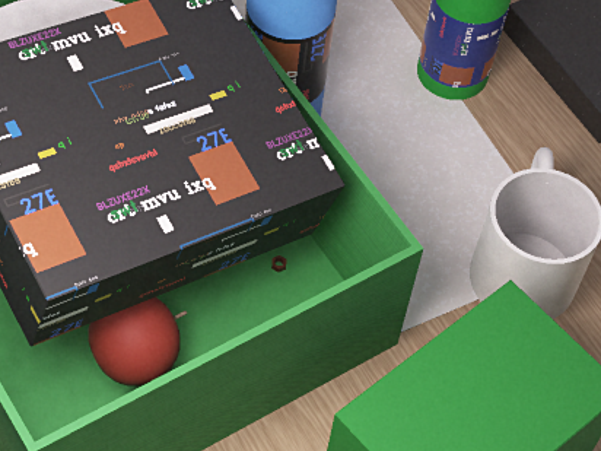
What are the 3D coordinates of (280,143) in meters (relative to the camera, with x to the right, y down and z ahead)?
(-0.012, -0.049, 0.876)

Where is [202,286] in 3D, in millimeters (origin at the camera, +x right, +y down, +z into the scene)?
(-66, 41, 984)

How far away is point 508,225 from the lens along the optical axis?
3.326 feet

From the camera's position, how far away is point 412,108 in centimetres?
108.3

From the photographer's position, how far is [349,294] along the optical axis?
86.4cm

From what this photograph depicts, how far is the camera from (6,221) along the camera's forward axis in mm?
796

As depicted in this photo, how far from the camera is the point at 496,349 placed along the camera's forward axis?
0.877 metres

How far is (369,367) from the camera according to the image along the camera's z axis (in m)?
0.965

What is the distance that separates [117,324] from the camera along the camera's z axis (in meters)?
0.898

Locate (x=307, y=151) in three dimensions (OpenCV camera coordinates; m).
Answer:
(0.004, -0.045, 0.879)

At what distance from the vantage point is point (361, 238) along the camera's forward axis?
3.076 feet

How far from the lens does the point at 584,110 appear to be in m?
1.076
